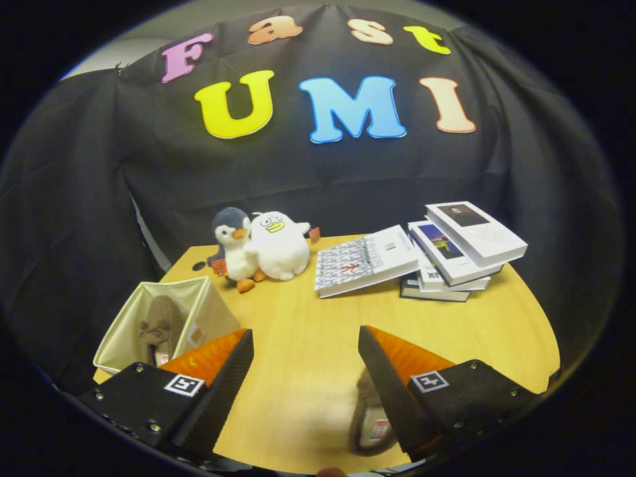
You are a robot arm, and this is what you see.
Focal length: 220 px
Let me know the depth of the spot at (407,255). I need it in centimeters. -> 44.9cm.
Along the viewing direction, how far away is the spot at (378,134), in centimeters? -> I'd estimate 69.1cm.
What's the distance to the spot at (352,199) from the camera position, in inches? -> Close to 32.6in.
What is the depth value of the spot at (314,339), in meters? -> It's about 0.394m away.
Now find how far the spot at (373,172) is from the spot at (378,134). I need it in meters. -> I get 0.172m.
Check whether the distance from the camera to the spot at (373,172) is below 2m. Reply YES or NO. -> YES
